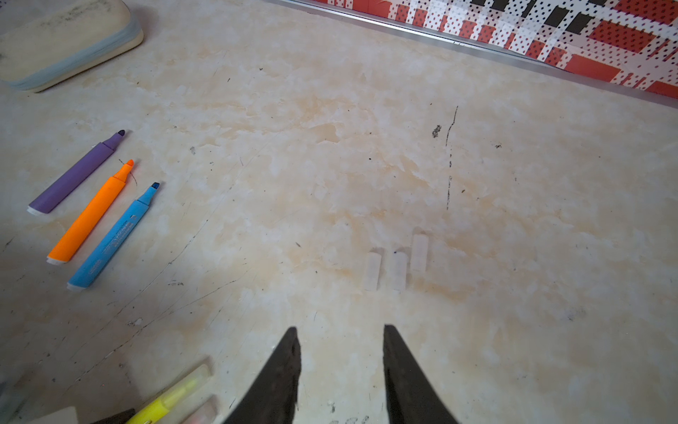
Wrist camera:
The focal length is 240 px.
Query: Point to the blue pen.
Result: [114, 237]
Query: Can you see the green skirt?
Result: No.
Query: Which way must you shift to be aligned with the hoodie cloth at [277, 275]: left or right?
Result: Not in view.
